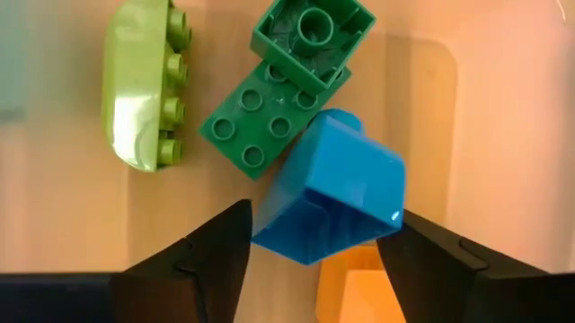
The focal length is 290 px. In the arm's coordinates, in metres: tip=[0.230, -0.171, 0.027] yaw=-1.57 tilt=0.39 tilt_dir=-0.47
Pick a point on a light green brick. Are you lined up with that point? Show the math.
Light green brick: pixel (142, 85)
Going straight down, the gripper lands at: (308, 210)
Offset right in the image ≈ -0.063 m
Offset up in the image ≈ 0.047 m
Image right, in the arm's axes = (cos(yaw), sin(yaw)) = (cos(-1.57), sin(-1.57)) = (0.001, -1.000)
Image up, in the arm's axes = (-sin(yaw), cos(yaw)) = (1.000, 0.001)
Move = offset right * image right + offset up * image up = -0.063 * (0.001, -1.000) + 0.047 * (1.000, 0.001) = (0.047, 0.063) m
Goal = tip + move = (0.230, -0.171) + (0.047, 0.063) = (0.277, -0.108) m
Length of the move = sqrt(0.047^2 + 0.063^2) = 0.079 m
Lined up (within 0.02 m)? 0.079 >= 0.02, so no
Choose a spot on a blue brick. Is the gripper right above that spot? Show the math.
Blue brick: pixel (331, 190)
Going straight down, the gripper lands at: (308, 210)
Offset right in the image ≈ -0.004 m
Offset up in the image ≈ 0.012 m
Image right, in the arm's axes = (cos(yaw), sin(yaw)) = (cos(-1.57), sin(-1.57)) = (0.001, -1.000)
Image up, in the arm's axes = (-sin(yaw), cos(yaw)) = (1.000, 0.001)
Move = offset right * image right + offset up * image up = -0.004 * (0.001, -1.000) + 0.012 * (1.000, 0.001) = (0.012, 0.004) m
Goal = tip + move = (0.230, -0.171) + (0.012, 0.004) = (0.242, -0.167) m
Length of the move = sqrt(0.012^2 + 0.004^2) = 0.013 m
Lined up (within 0.02 m)? 0.013 < 0.02, so yes
